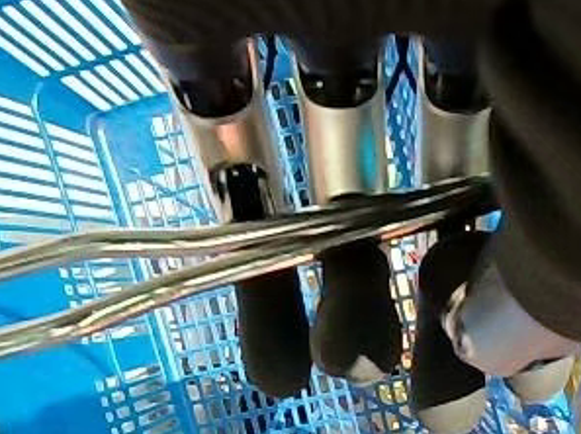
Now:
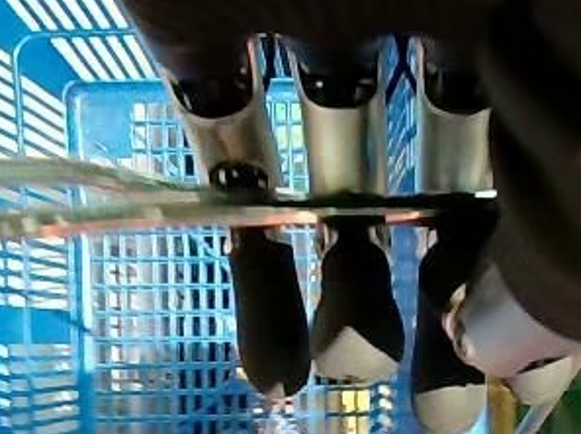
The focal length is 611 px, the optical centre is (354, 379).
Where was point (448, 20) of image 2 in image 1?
on the gripper
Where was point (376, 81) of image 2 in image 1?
on the gripper
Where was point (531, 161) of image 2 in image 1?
on the gripper
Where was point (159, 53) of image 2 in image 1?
on the gripper
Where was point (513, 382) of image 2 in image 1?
on the gripper
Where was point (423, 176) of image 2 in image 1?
on the gripper
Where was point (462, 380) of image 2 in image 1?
on the gripper
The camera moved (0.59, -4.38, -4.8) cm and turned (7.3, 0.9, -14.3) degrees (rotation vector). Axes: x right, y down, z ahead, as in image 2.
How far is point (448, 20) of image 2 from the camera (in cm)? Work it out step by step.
Match in image 1: it moves with the camera, so can't triangulate
Estimated depth ≈ 7.0 cm
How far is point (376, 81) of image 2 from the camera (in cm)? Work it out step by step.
Match in image 1: it moves with the camera, so can't triangulate
Estimated depth ≈ 11.6 cm
